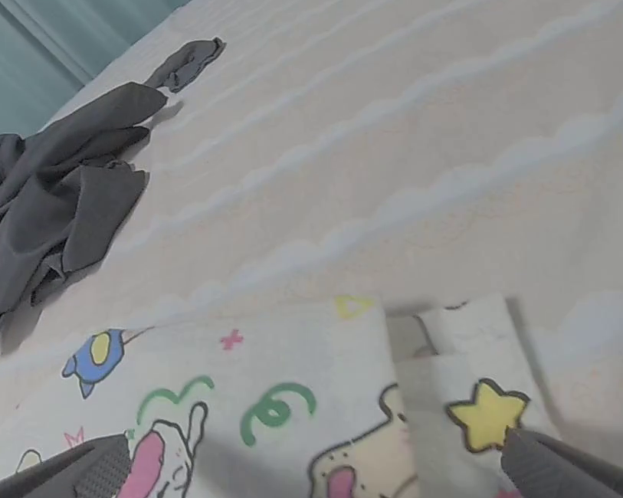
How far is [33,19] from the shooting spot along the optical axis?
117.0 centimetres

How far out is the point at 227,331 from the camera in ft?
0.416

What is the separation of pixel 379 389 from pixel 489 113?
0.470ft

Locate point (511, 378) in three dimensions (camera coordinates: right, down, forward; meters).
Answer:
(0.059, 0.038, 0.107)

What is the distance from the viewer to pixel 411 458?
0.088 meters

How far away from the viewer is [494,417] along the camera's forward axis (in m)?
0.101

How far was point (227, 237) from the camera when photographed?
0.754ft

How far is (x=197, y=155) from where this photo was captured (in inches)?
12.52

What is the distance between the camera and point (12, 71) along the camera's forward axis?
131.6cm

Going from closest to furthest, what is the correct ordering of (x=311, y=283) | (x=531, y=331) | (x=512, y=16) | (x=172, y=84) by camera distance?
(x=531, y=331) < (x=311, y=283) < (x=512, y=16) < (x=172, y=84)

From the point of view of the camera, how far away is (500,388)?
10.6cm

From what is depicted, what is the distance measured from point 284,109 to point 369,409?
0.768ft

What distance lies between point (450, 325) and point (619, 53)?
0.523 ft

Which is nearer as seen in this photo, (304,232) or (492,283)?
(492,283)

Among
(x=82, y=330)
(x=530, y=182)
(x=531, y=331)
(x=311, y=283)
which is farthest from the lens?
(x=82, y=330)

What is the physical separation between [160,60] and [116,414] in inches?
26.44

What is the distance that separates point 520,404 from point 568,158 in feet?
0.326

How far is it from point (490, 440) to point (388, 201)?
0.366 feet

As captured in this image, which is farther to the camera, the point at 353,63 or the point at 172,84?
the point at 172,84

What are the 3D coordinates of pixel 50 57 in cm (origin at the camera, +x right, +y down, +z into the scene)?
(-103.8, -75.8, 130.4)

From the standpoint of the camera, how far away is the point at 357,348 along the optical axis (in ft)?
0.362

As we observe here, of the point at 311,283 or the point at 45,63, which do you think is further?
the point at 45,63

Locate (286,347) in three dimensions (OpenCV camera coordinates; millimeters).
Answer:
(-7, 29, 116)
